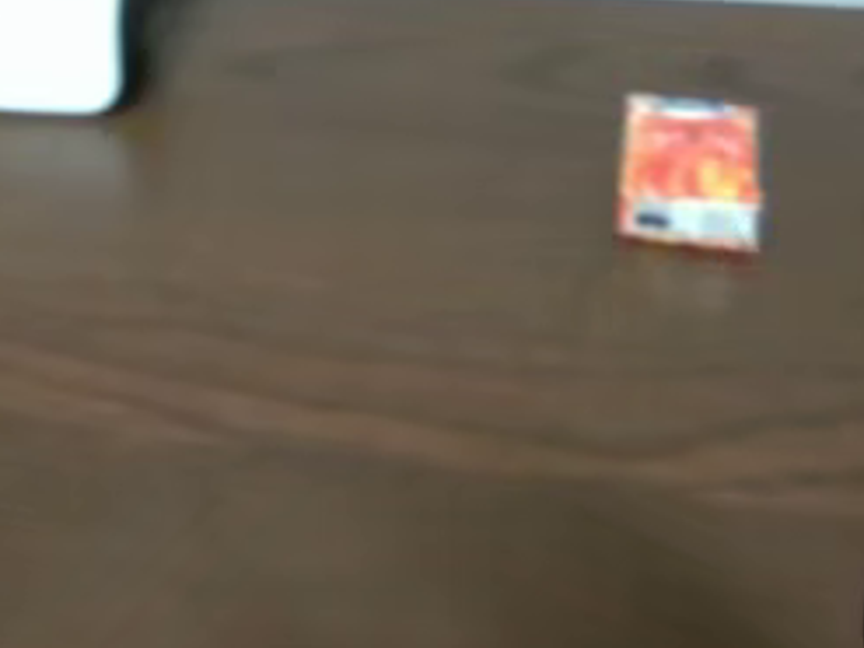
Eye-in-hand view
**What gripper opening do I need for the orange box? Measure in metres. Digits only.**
0.051

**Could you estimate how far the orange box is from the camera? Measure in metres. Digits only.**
0.430

